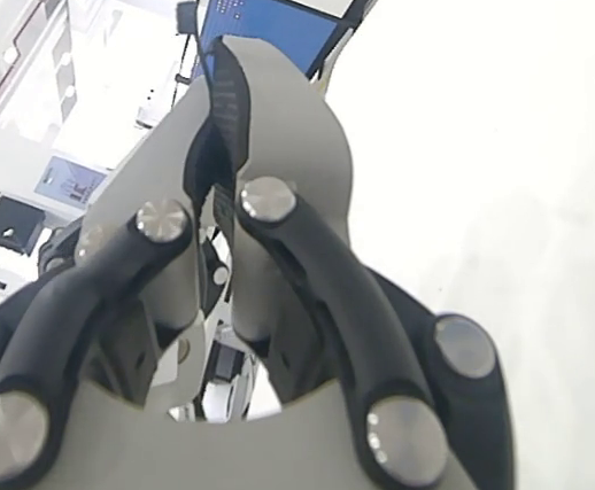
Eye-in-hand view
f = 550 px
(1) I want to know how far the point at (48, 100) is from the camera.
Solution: about 689.4 centimetres
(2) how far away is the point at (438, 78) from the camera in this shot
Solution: about 36.9 centimetres
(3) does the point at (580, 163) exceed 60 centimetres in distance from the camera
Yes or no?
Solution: no
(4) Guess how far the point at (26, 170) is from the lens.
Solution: about 498.5 centimetres
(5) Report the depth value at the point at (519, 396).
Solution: about 23.5 centimetres
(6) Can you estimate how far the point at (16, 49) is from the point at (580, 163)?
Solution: about 807.6 centimetres
